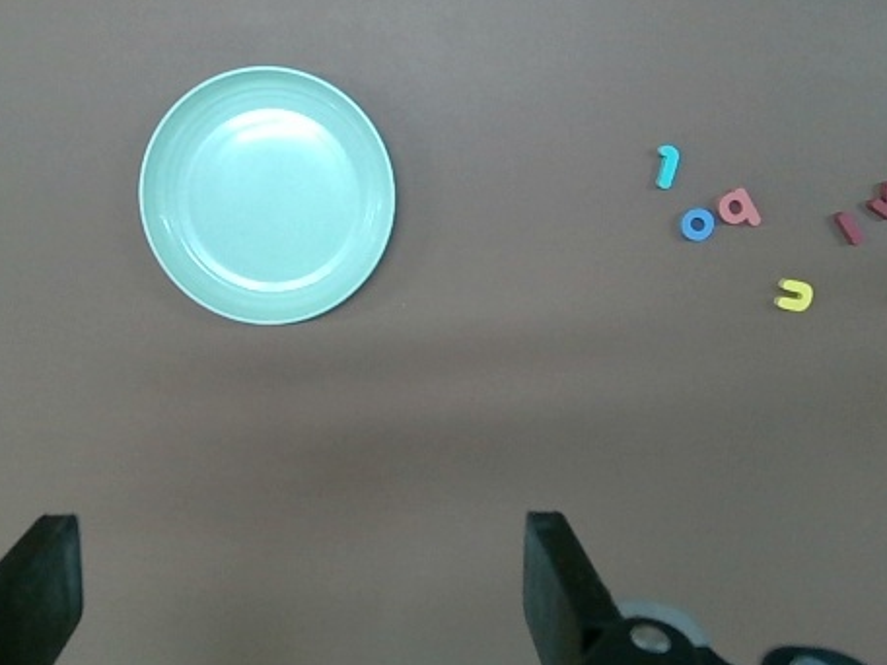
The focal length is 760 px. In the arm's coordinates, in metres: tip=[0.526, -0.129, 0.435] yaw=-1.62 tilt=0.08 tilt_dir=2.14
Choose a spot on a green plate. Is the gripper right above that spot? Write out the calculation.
Green plate: pixel (267, 195)
Going straight down, the gripper lands at: (375, 251)
Error right in the picture ≈ -0.086 m
Error up in the picture ≈ 0.042 m
Picture right, in the arm's axes = (cos(yaw), sin(yaw)) = (cos(-1.62), sin(-1.62)) = (-0.049, -0.999)
Picture up, in the arm's axes = (-sin(yaw), cos(yaw)) = (0.999, -0.049)
Move = error right × picture right + error up × picture up = -0.086 × (-0.049, -0.999) + 0.042 × (0.999, -0.049) = (0.046, 0.084) m
Target = tip + move = (0.526, -0.129) + (0.046, 0.084) = (0.572, -0.045) m
Length of the move = √(0.046² + 0.084²) = 0.096 m
Lined up (within 0.02 m)? 0.096 ≥ 0.02, so no
